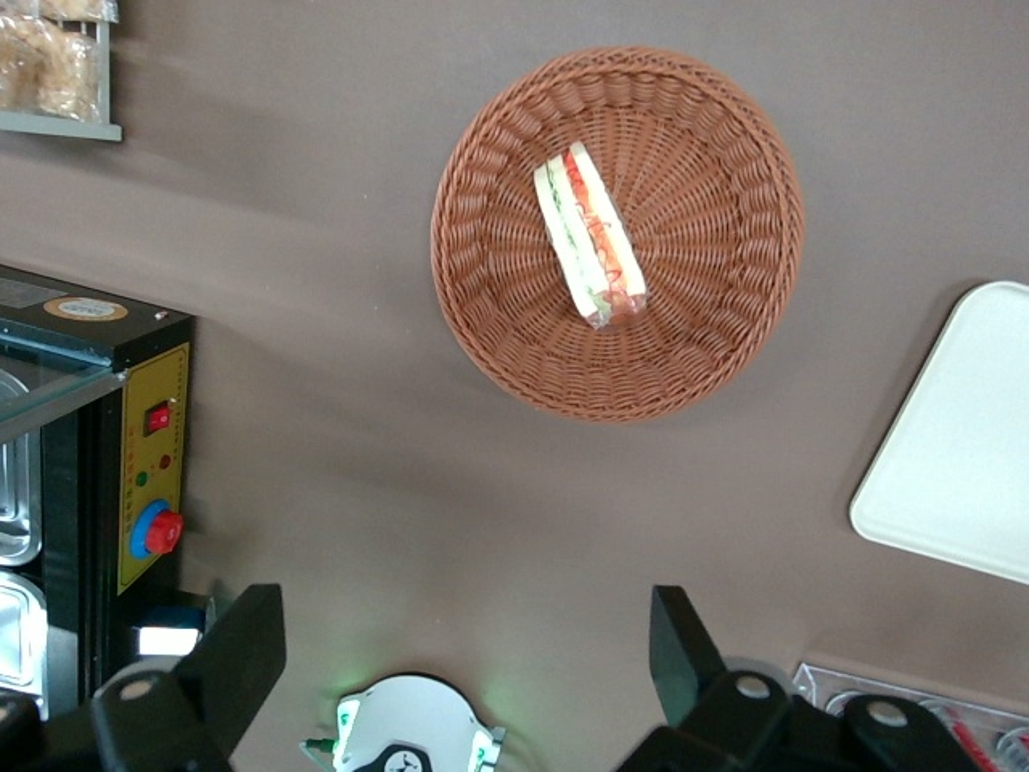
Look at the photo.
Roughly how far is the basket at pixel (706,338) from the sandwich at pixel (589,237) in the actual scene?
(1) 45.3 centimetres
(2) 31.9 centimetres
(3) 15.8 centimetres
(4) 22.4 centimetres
(3) 15.8 centimetres
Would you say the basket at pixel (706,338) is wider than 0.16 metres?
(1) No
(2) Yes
(2) Yes
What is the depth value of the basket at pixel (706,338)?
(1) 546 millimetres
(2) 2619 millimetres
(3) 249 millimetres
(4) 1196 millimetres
(1) 546 millimetres
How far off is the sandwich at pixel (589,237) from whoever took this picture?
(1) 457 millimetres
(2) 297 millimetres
(1) 457 millimetres
